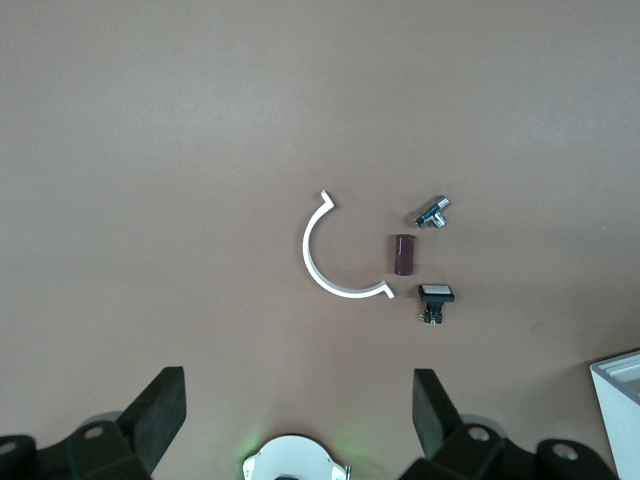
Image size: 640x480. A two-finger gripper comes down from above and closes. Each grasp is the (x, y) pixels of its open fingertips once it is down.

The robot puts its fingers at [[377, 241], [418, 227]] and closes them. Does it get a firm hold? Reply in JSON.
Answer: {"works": false, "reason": "slips"}

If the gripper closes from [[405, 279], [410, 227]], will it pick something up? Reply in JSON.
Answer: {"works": true}

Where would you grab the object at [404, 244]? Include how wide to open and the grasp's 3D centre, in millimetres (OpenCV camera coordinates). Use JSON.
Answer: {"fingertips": [[388, 252], [417, 254]], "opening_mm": 47, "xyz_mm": [126, 15, 613]}

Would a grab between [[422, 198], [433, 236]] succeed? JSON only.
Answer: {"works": true}

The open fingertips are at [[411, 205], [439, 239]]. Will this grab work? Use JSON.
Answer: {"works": true}

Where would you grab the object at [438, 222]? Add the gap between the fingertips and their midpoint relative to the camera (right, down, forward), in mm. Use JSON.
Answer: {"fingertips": [[423, 201], [445, 229]], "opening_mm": 58, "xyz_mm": [172, -44, 598]}

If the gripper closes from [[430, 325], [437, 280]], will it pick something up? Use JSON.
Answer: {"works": true}

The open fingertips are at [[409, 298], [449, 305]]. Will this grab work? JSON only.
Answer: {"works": true}

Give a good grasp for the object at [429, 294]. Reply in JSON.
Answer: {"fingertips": [[428, 325], [436, 281]]}

